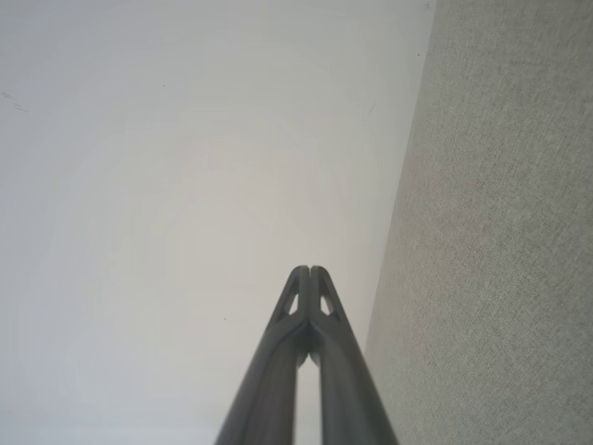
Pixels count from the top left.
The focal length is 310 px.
[request] Need the closer of pixel (579, 152) and pixel (446, 339) to the camera.
[reply] Comparing pixel (579, 152) and pixel (446, 339), the smaller distance from the camera belongs to pixel (579, 152).
[request] please estimate depth for pixel (592, 274)
[reply] The camera is separated from pixel (592, 274) by 130 mm.
[request] Could you estimate how far pixel (543, 310) is from the camera?
[reply] The depth at pixel (543, 310) is 156 mm.
[request] What's the depth to pixel (561, 194)?
[reply] Pixel (561, 194) sits 145 mm from the camera.
[request] Range to pixel (504, 222)?
[reply] From the viewpoint of this photo, pixel (504, 222) is 187 mm away.
[request] Determine whether pixel (504, 122) is located at a distance greater than 86 mm from the camera. True or false?
[reply] True
